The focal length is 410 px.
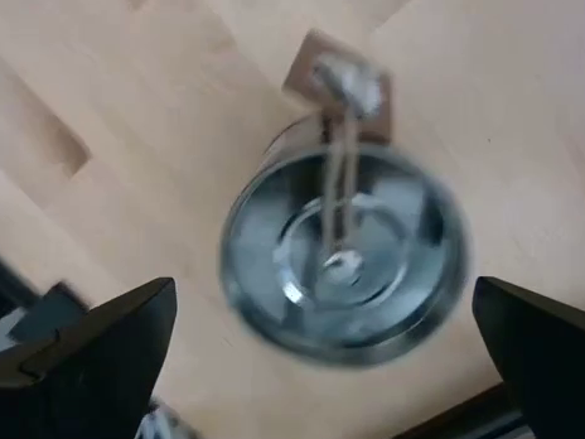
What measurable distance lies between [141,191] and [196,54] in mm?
77

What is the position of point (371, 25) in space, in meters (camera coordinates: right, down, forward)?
(0.036, -0.088, 0.187)

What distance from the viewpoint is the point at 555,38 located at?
0.185 metres

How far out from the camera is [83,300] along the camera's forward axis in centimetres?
24.8

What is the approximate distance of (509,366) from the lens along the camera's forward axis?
9.2 centimetres

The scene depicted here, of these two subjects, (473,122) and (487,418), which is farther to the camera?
(487,418)

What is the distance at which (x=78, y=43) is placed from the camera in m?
0.195

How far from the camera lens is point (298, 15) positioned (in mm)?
187

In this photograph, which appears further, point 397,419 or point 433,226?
point 397,419

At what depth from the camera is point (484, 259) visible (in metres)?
0.224

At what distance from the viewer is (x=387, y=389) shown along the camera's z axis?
25.9cm

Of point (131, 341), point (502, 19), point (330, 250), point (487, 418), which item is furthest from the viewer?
point (487, 418)

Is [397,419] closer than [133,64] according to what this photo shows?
No

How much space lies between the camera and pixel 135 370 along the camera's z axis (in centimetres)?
8.4

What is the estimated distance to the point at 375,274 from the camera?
0.424 ft

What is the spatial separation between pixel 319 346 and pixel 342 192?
55 millimetres

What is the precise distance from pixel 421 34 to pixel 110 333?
180mm

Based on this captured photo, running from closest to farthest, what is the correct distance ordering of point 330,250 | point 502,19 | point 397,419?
point 330,250 < point 502,19 < point 397,419

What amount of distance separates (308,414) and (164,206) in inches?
6.54

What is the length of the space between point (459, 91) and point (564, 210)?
0.085 meters

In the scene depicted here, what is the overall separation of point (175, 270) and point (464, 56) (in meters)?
0.187

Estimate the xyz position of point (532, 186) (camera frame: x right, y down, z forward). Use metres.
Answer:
(0.122, -0.017, 0.209)

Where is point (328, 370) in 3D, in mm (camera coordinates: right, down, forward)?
(22, 95, 256)
